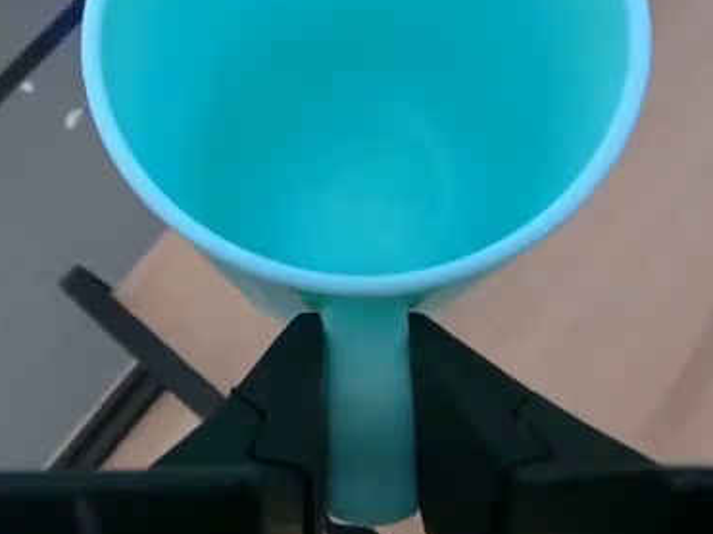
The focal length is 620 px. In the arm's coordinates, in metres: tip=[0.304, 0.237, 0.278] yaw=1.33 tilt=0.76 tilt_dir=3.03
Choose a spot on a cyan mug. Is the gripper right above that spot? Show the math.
Cyan mug: at (368, 47)
Where the gripper would land: (363, 346)
Error right in the image ~ 0.004 m
Error up in the image ~ 0.071 m
Image right, in the arm's axes = (cos(yaw), sin(yaw)) = (cos(1.33), sin(1.33)) = (0.238, 0.971)
Image up, in the arm's axes = (-sin(yaw), cos(yaw)) = (-0.971, 0.238)
Move = error right * image right + error up * image up = 0.004 * (0.238, 0.971) + 0.071 * (-0.971, 0.238) = (-0.068, 0.021) m
Goal = tip + move = (0.304, 0.237) + (-0.068, 0.021) = (0.236, 0.258) m
Length of the move = sqrt((-0.068)**2 + 0.021**2) = 0.071 m
Lined up (within 0.02 m)? 0.071 >= 0.02, so no
